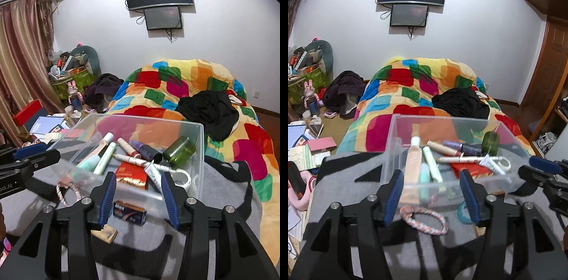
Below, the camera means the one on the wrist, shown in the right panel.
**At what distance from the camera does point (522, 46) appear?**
49.5 inches

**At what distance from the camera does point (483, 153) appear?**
10.4 inches

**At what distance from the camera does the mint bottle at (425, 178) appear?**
8.5 inches

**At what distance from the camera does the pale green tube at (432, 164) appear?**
9.4 inches

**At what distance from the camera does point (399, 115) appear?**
10.1 inches

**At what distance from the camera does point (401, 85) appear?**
25.9 inches

